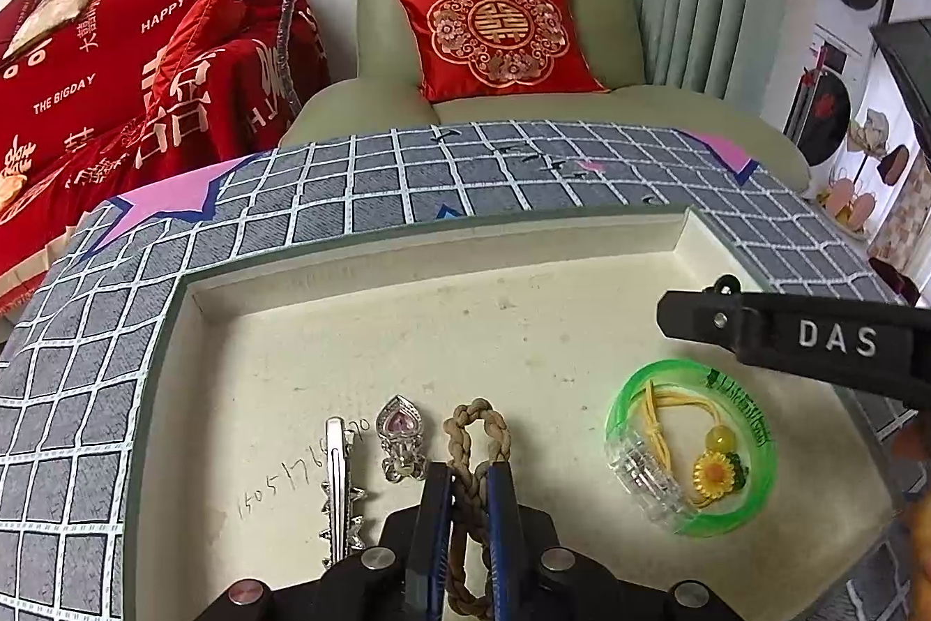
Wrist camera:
What's the biggest dimension of the silver hair clip at (398, 424)?
Maybe 3.1 cm.
checking depth order, the red cushion at (492, 33) or the silver hair clip at (398, 424) nearer the camera?
I'd say the silver hair clip.
Judging by the image, how wide do you think the silver hair clip at (398, 424) is?
It's about 1.6 cm across.
